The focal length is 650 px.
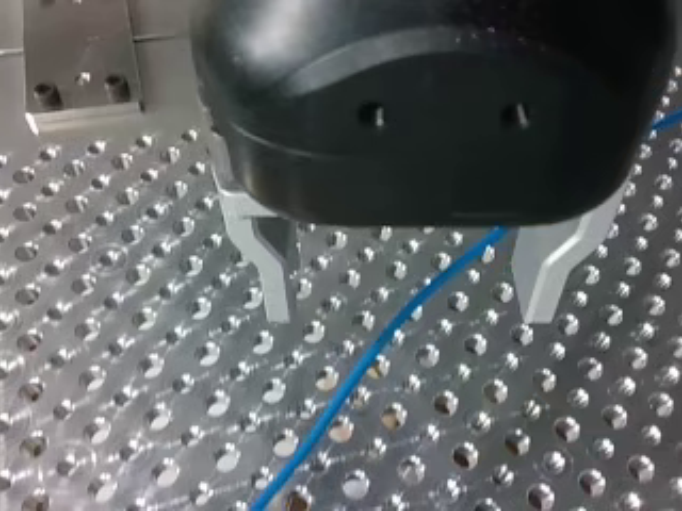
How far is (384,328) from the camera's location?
0.251m

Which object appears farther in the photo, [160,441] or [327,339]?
[327,339]

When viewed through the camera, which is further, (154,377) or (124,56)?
(124,56)

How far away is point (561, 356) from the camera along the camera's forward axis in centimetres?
25.1

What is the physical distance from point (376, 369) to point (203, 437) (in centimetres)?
6.6

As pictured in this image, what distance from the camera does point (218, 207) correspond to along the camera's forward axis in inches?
10.96

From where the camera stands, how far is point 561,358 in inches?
9.86

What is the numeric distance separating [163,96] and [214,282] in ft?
0.348

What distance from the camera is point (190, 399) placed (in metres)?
0.230

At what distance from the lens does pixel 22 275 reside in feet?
0.830

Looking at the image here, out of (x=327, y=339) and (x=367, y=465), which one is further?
(x=327, y=339)

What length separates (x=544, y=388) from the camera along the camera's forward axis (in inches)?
9.49

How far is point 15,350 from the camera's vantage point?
0.775 feet

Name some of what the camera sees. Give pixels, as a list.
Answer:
- blue cable [386, 337]

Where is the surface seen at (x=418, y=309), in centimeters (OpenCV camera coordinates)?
(3.1, 2.2, 25.6)

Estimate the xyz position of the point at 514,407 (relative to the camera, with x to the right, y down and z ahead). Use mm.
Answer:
(64, 56, 236)

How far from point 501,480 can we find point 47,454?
0.153 meters

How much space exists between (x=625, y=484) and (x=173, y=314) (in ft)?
0.575
